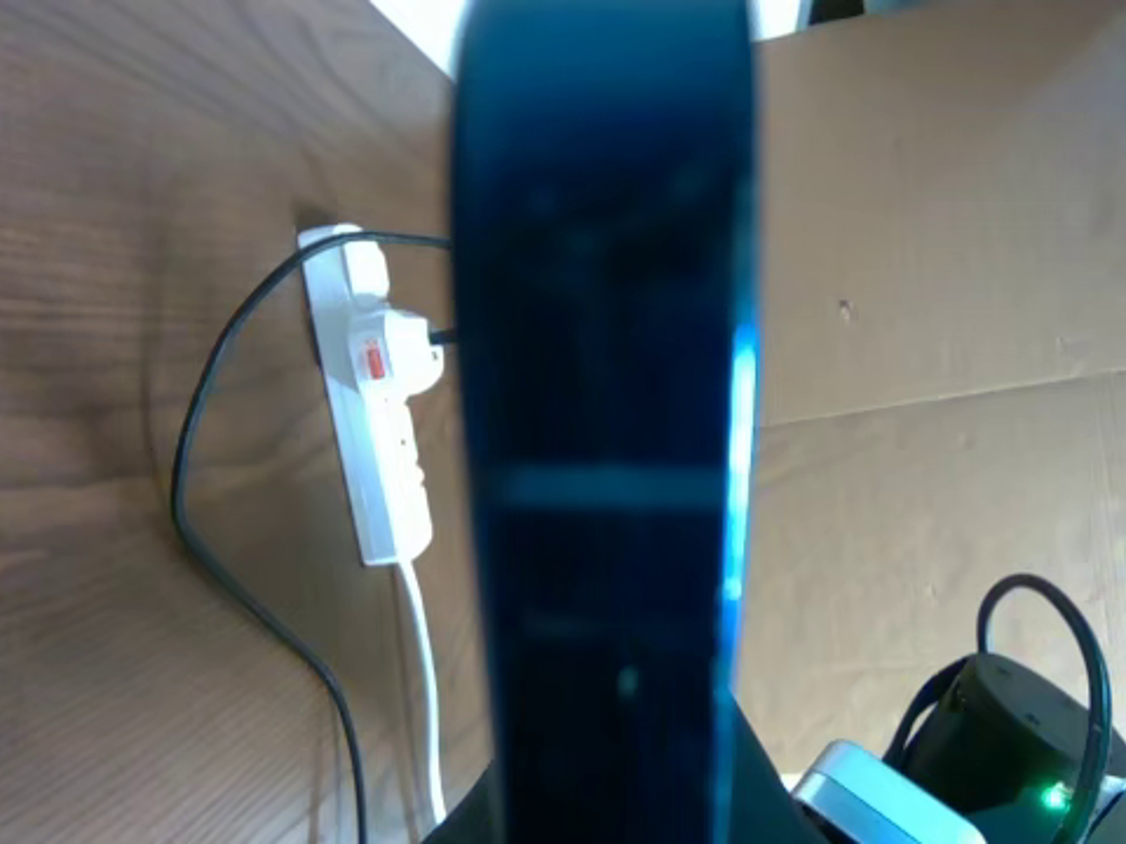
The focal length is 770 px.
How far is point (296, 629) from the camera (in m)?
0.385
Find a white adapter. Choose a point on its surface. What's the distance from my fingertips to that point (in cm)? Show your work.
Where the fingertips would meet: pixel (635, 692), depth ≈ 9.5 cm
White adapter: pixel (381, 359), depth ≈ 42.9 cm
Ahead = object depth - fingertip depth = 42.9 - 9.5 = 33.4 cm
Right of the fingertips ≈ -14.7 cm
Down from the fingertips ≈ -6.9 cm
Total distance = √(ahead² + right² + down²) = √(33.4² + (-14.7)² + (-6.9)²) = 37.1 cm
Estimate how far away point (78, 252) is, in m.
0.288
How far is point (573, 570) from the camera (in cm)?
5.0
